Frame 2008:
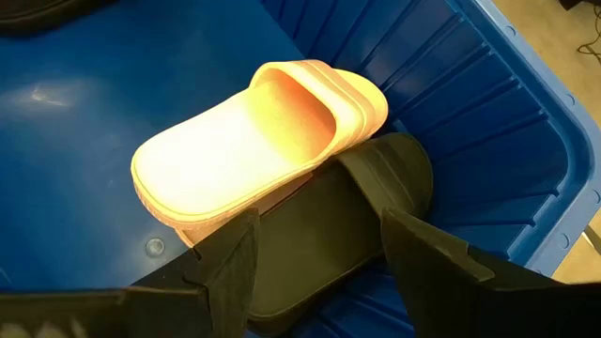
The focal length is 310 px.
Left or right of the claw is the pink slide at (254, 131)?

left

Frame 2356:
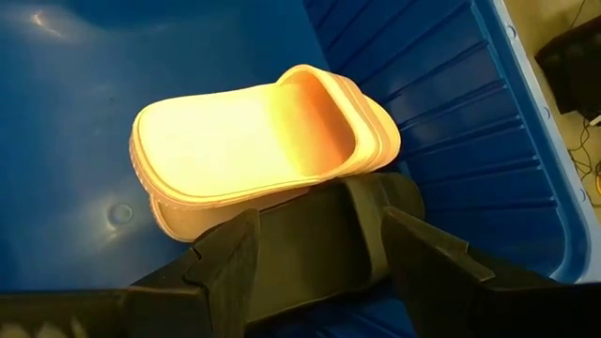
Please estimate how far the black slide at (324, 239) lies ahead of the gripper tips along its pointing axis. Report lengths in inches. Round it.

around 5 inches

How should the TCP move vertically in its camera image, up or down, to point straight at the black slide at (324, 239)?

down

